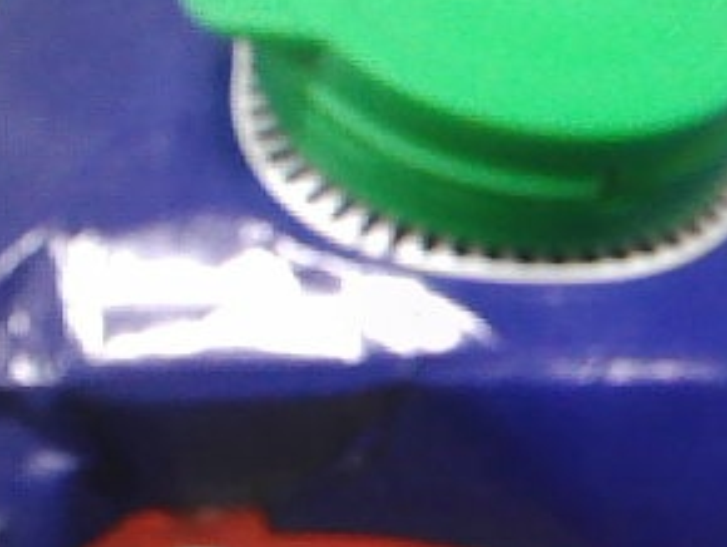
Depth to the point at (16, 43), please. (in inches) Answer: 2.9 inches
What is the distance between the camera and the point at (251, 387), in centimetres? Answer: 5.6 centimetres
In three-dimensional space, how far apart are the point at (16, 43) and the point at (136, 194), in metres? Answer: 0.016 metres
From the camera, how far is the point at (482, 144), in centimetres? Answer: 5.5 centimetres
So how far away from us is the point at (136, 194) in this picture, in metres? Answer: 0.063 metres
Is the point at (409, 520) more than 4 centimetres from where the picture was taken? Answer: yes
